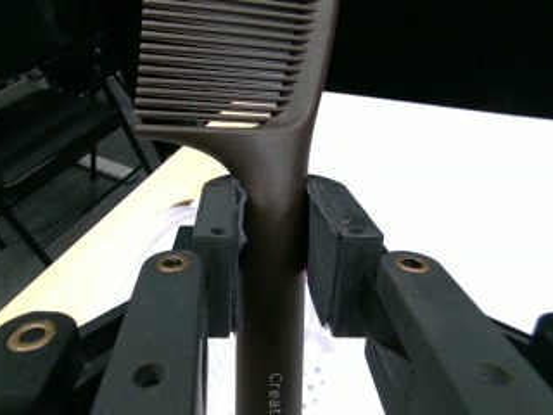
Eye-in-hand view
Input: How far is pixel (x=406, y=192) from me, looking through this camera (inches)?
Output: 13.8 in
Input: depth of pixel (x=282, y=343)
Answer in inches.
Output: 4.1 in
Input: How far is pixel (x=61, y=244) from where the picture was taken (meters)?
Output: 1.247 m
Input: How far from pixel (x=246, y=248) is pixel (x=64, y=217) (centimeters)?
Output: 148.4 cm
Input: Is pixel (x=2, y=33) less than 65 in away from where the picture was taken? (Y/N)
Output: Y
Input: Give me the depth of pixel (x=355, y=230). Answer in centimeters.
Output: 8.3 cm
